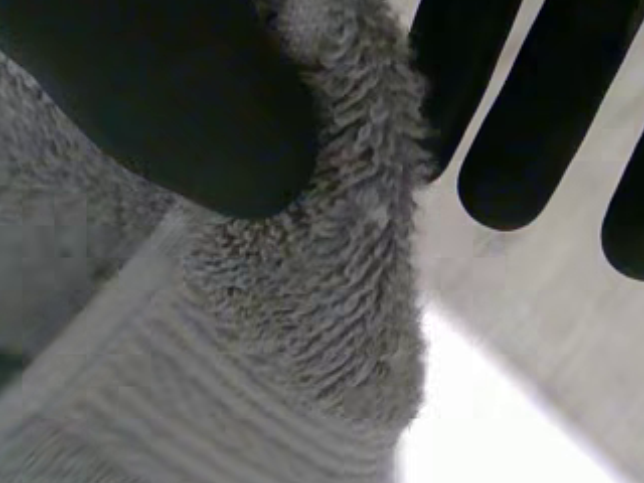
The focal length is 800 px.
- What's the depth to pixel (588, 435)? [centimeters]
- about 52.4 cm
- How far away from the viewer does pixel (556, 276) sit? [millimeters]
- about 527 mm
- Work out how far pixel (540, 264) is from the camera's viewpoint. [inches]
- about 20.9 in
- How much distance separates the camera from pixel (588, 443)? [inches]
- about 20.6 in
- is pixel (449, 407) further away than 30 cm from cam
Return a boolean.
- true
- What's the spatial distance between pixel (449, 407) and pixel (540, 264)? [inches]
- about 6.0 in
